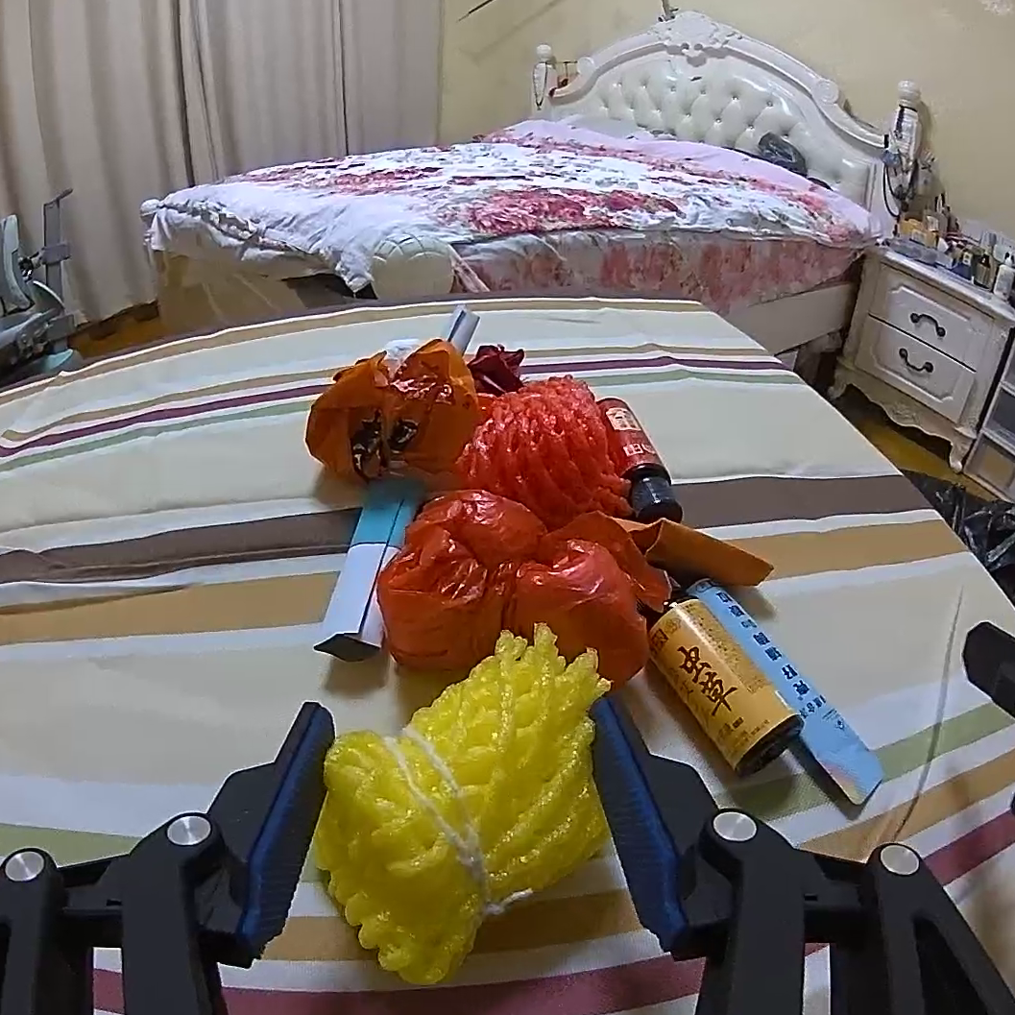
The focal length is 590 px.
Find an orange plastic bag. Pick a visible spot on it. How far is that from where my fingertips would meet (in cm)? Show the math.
Where the fingertips would meet: pixel (458, 722), depth: about 13.1 cm
Orange plastic bag: pixel (384, 415), depth: about 22.1 cm
Forward = object depth - fingertip depth = 22.1 - 13.1 = 9.0 cm
Right of the fingertips: about -2.9 cm
Down from the fingertips: about -9.4 cm
Straight-line distance = sqrt(forward^2 + right^2 + down^2) = sqrt(9.0^2 + (-2.9)^2 + (-9.4)^2) = 13.3 cm
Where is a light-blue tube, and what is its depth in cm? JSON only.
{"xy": [833, 744], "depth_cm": 14.3}
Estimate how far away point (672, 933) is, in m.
0.061
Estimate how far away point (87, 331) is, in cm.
226.0
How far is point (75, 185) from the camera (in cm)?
176.4
